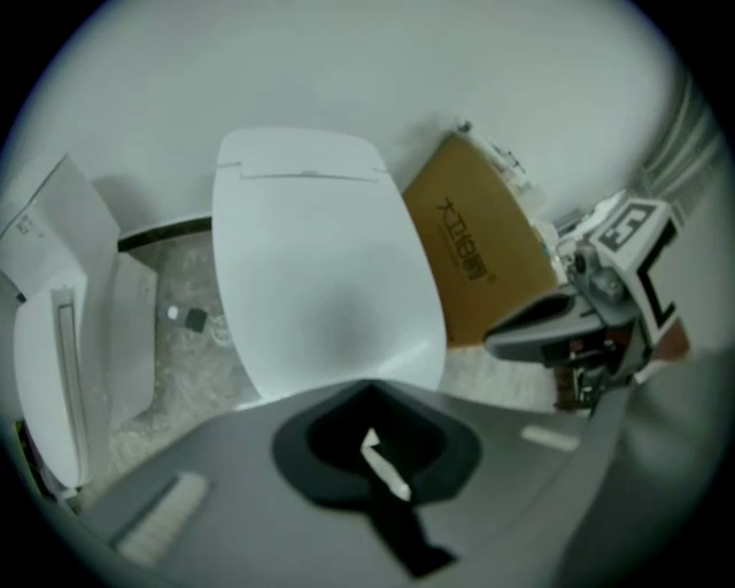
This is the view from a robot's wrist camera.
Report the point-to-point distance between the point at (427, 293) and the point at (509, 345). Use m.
Looks like 0.218 m.

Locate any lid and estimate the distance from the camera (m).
(322, 265), 0.257 m

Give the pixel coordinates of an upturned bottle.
I can't find the upturned bottle in this picture.

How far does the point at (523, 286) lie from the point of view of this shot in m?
0.424 m from the camera.

